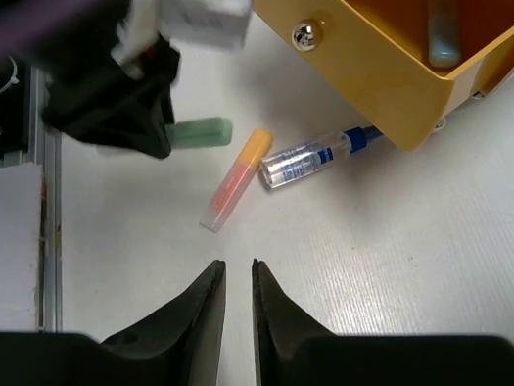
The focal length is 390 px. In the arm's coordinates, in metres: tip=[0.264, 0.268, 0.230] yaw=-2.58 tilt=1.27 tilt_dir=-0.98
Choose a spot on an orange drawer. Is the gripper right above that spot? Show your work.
Orange drawer: at (392, 75)
Where the gripper would land: (267, 335)
Offset right in the picture ≈ 0.091 m
Offset up in the picture ≈ 0.146 m
Picture right, in the arm's axes = (cos(yaw), sin(yaw)) = (cos(-2.58), sin(-2.58)) = (-0.846, -0.533)
Picture up, in the arm's axes = (-sin(yaw), cos(yaw)) = (0.533, -0.846)
Move = offset right * picture right + offset up * picture up = 0.091 * (-0.846, -0.533) + 0.146 * (0.533, -0.846) = (0.001, -0.172) m
Target = tip + move = (0.264, 0.268) + (0.001, -0.172) = (0.265, 0.096) m
Length of the move = sqrt(0.001^2 + (-0.172)^2) = 0.172 m
Lined up (within 0.02 m)? 0.172 >= 0.02, so no
